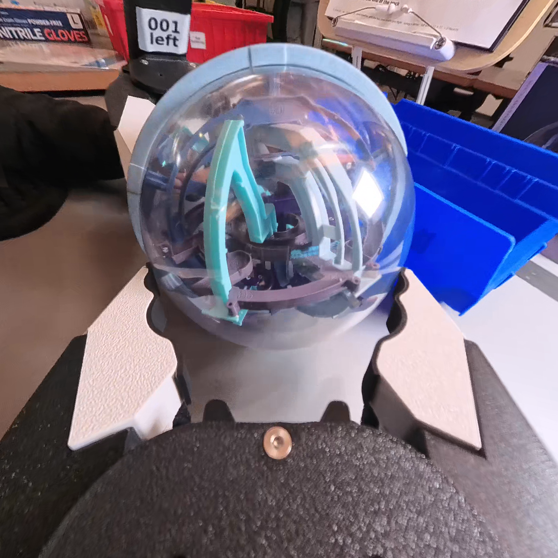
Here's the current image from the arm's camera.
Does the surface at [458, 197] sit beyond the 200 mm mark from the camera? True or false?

true

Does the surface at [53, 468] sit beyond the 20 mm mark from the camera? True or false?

true

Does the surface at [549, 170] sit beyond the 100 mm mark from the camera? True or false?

true

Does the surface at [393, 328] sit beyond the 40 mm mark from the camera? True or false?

true

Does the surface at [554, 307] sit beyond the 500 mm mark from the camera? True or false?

false

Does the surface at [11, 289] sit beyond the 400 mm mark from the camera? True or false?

false

